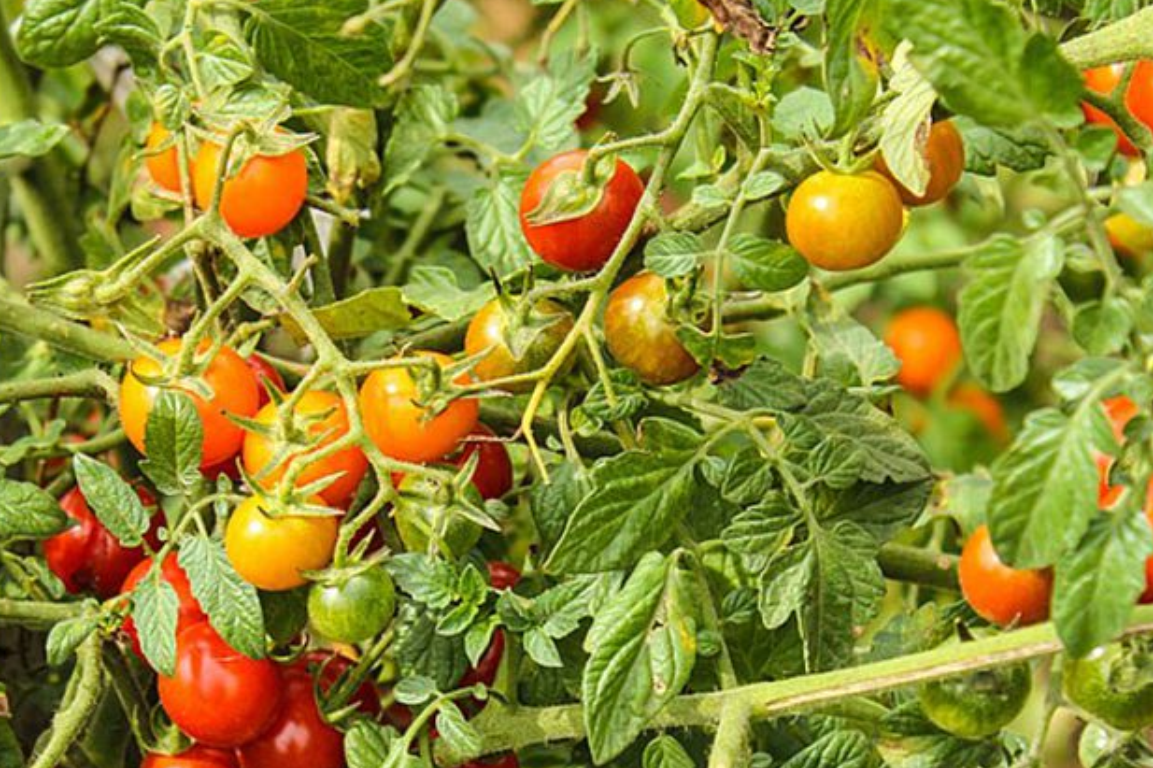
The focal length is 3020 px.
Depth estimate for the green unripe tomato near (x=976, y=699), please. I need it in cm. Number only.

68.5

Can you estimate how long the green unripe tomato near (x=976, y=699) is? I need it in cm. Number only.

2.6

